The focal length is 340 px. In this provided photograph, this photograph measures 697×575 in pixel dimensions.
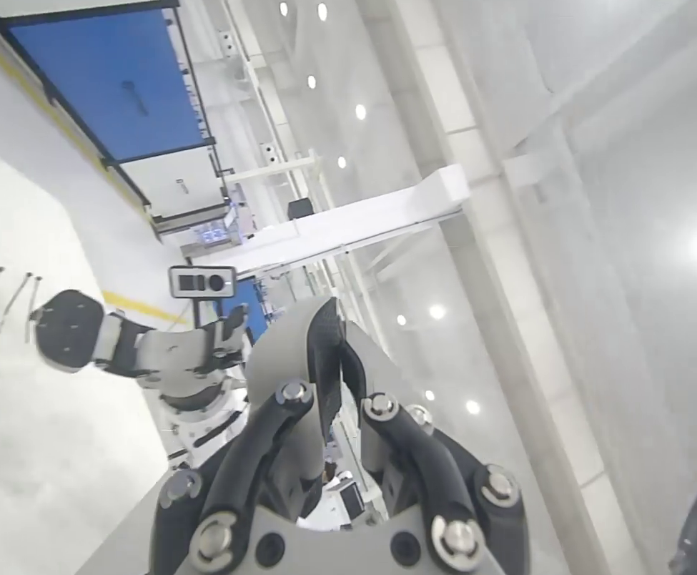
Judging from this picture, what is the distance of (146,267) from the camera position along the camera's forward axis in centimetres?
267.8

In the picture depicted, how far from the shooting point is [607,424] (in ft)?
8.908

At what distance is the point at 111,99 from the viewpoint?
2.134 meters

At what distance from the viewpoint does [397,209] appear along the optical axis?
3.562 m

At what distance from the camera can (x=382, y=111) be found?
3.912m

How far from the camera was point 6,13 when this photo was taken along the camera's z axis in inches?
61.22

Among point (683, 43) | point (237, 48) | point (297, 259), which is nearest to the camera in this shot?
point (683, 43)

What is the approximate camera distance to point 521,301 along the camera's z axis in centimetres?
302.5

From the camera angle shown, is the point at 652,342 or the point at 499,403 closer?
the point at 652,342

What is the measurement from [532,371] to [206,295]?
10.662 ft

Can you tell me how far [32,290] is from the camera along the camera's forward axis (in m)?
0.448

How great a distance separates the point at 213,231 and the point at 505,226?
3.080m

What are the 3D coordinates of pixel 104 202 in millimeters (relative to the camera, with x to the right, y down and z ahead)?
(-1732, -595, 2306)

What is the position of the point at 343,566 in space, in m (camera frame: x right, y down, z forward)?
(-0.001, 0.053, 0.056)

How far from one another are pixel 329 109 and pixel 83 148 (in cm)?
333.8

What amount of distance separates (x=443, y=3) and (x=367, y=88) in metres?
1.071

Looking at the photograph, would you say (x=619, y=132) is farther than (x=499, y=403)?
No

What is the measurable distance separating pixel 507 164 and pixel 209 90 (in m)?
4.209

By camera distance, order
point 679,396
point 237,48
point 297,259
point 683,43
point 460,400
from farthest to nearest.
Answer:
1. point 237,48
2. point 460,400
3. point 297,259
4. point 679,396
5. point 683,43

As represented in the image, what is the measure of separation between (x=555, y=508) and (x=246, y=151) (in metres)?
6.047

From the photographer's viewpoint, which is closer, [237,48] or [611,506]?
[611,506]

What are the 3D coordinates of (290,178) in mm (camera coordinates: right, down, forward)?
(-923, -1710, 5297)

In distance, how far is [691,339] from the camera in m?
2.033
